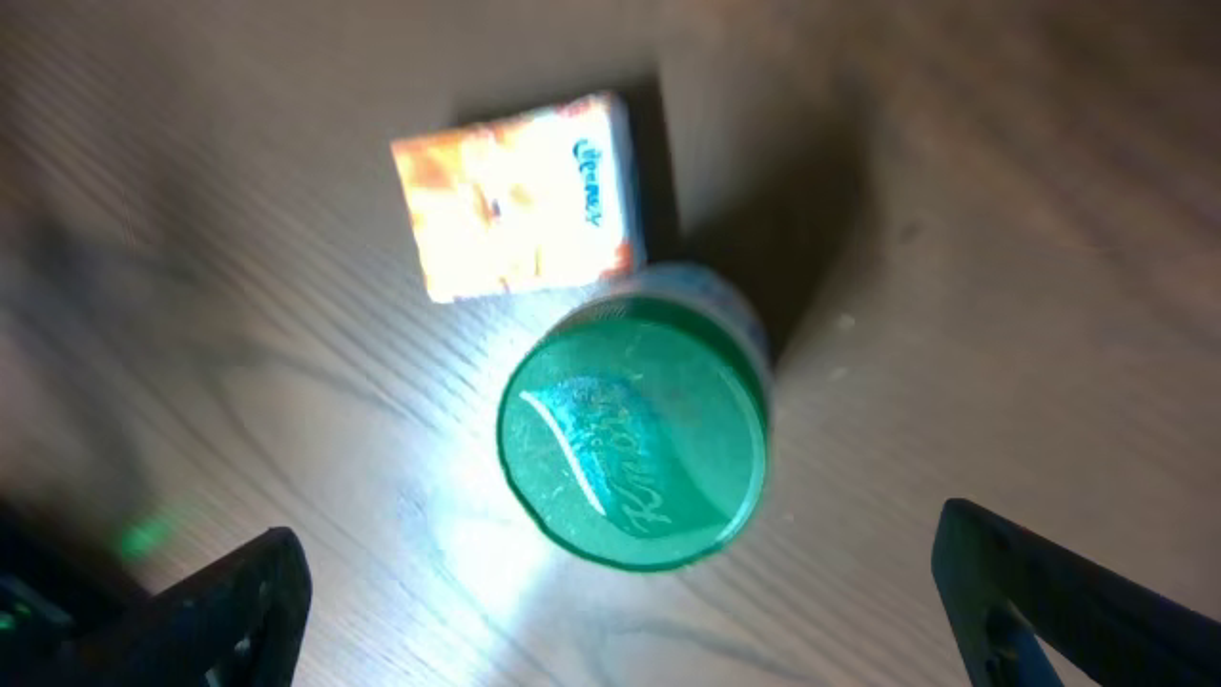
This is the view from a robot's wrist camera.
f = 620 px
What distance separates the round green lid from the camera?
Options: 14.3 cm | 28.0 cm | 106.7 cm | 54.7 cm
14.3 cm

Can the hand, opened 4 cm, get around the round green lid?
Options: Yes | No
No

